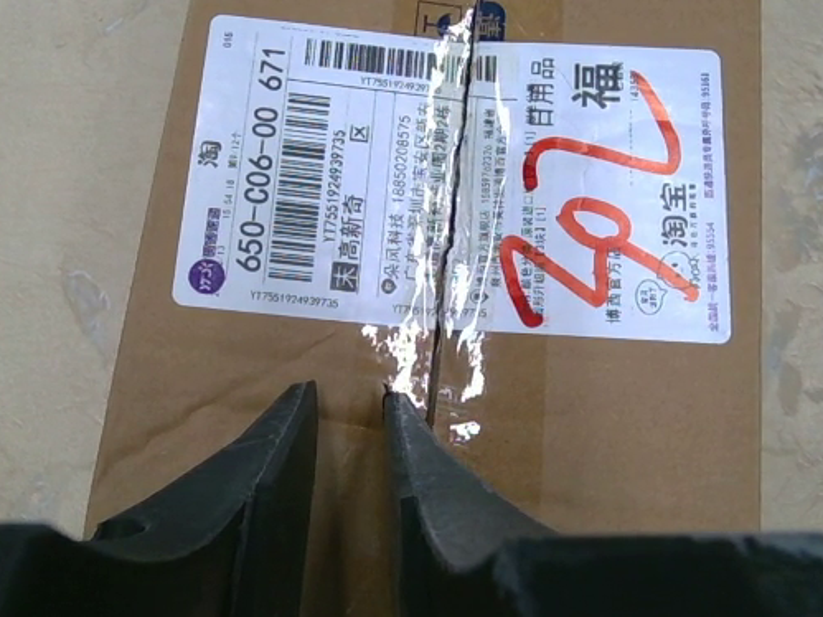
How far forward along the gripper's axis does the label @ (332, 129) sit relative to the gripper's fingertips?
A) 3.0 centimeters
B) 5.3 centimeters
B
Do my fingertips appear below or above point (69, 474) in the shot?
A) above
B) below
A
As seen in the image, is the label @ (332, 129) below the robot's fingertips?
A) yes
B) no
B
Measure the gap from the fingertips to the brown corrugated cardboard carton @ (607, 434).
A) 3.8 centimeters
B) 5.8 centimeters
B
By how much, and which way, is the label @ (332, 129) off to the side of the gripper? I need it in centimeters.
left 0.4 centimeters
